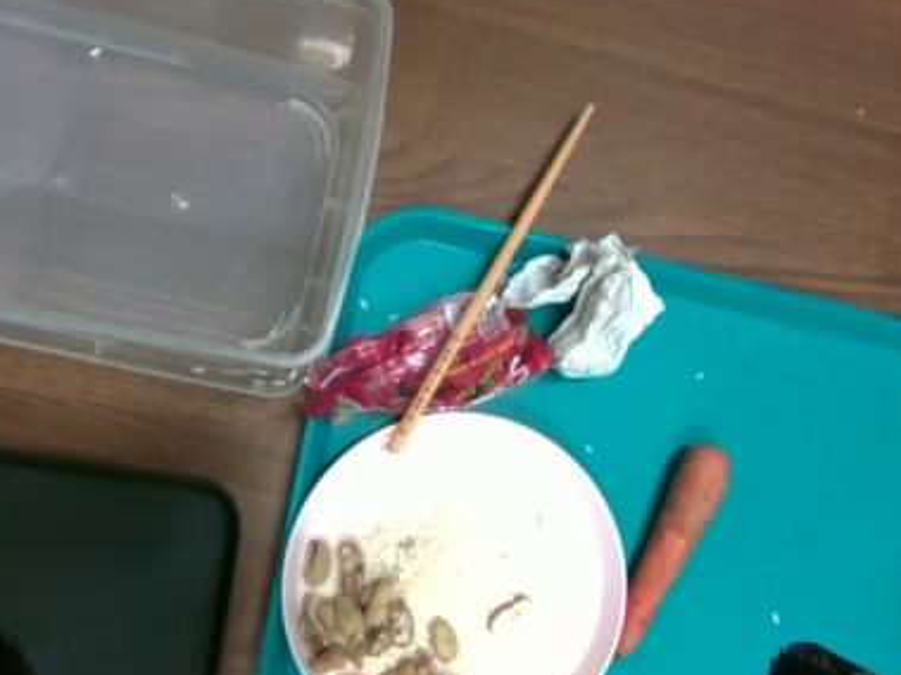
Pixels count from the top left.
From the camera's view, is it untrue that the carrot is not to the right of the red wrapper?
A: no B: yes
B: yes
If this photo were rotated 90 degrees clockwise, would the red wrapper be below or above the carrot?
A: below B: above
B: above
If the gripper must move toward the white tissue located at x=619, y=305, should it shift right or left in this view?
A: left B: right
B: right
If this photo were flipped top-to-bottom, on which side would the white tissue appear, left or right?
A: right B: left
A: right
